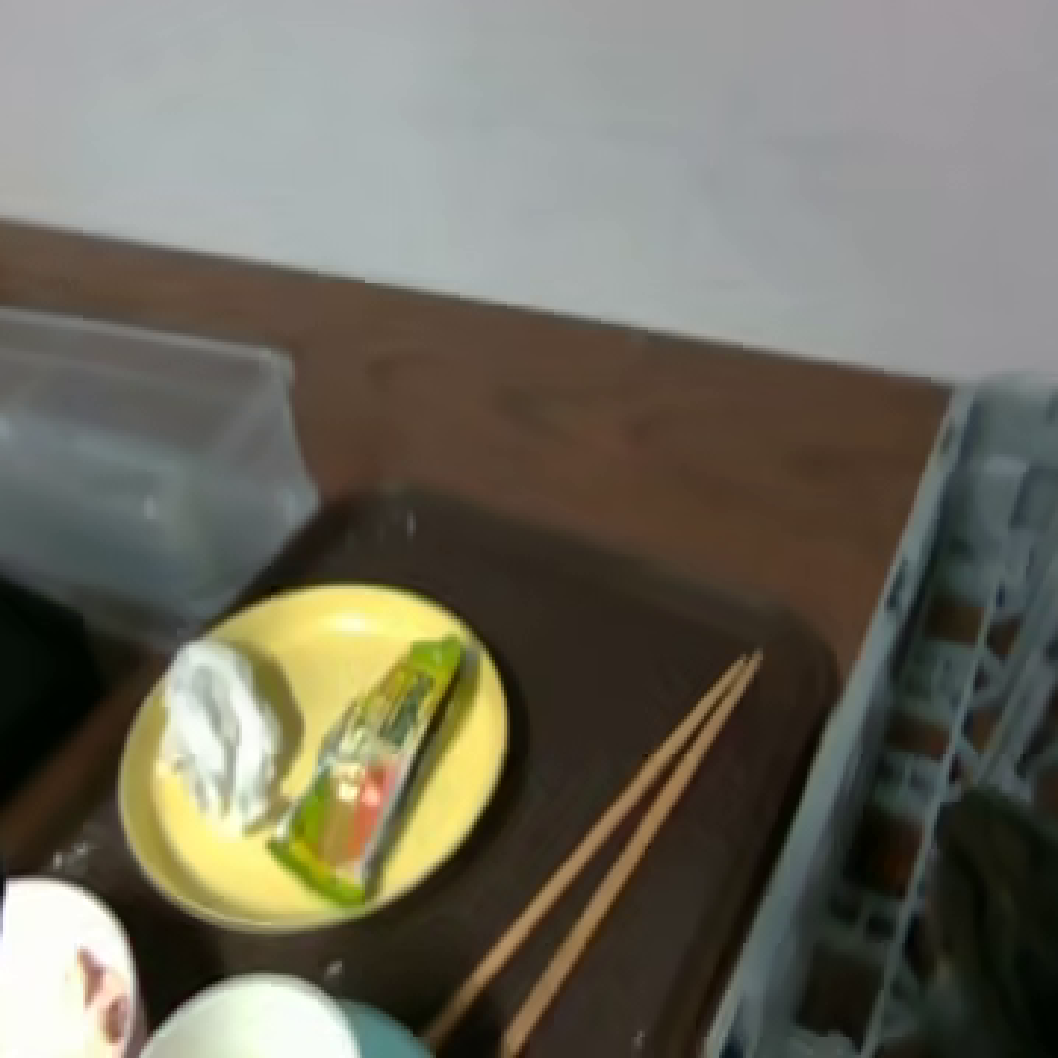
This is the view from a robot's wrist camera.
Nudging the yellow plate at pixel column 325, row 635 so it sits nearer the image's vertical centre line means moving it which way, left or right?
right
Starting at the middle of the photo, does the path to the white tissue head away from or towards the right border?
away from
